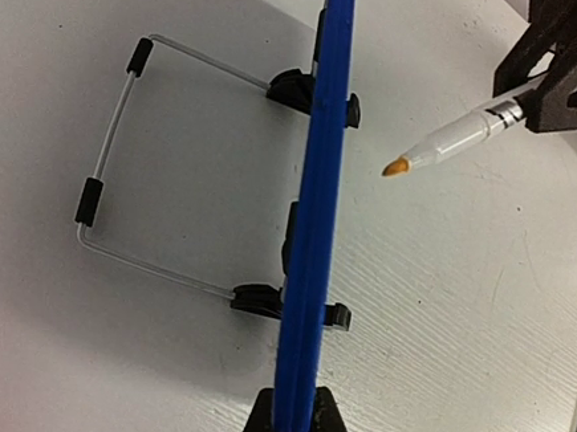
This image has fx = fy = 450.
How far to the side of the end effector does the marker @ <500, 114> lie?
0.058 m right

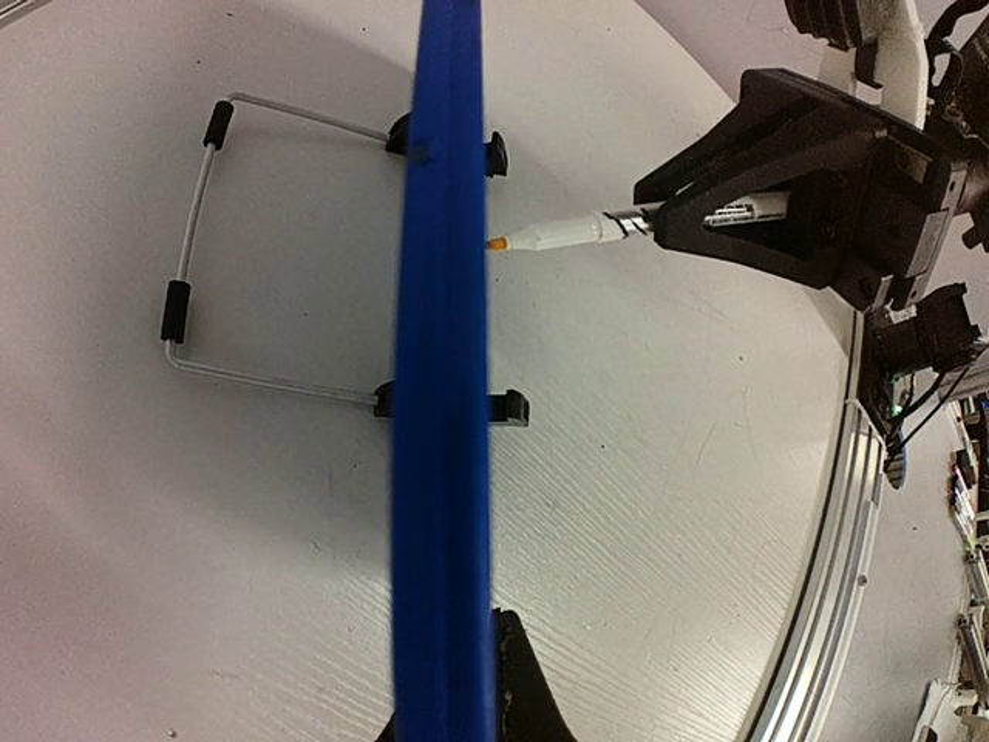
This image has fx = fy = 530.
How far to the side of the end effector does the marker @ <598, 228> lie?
0.035 m right

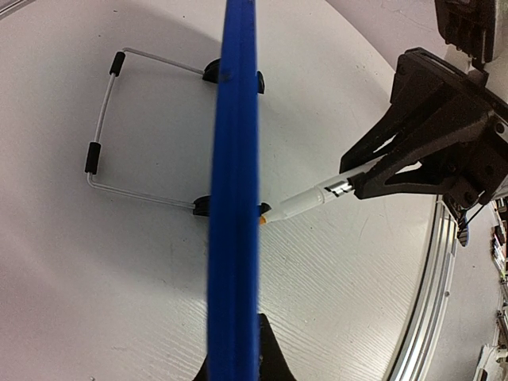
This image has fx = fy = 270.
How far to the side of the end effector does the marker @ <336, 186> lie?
0.042 m right

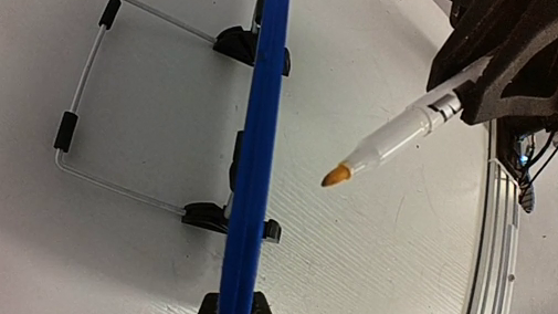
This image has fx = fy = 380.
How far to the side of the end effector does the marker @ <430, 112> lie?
0.051 m right

